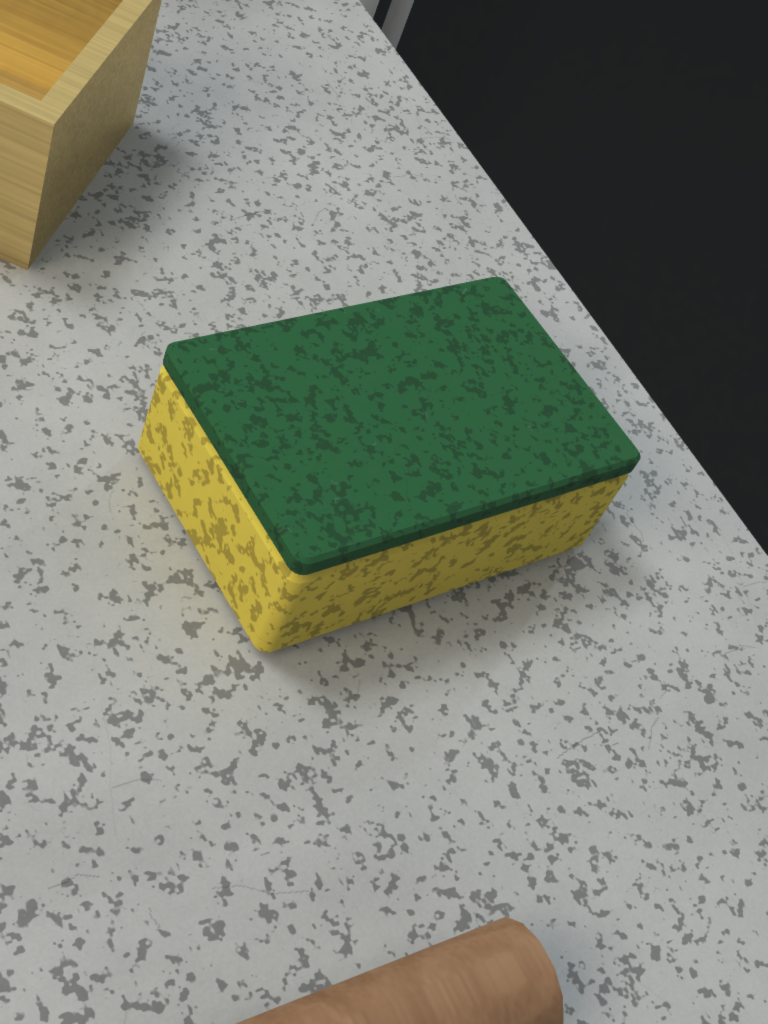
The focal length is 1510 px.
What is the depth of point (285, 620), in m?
0.327
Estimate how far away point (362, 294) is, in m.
0.423
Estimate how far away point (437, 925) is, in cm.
30.9
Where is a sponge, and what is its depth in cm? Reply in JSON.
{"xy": [378, 455], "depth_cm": 33.5}
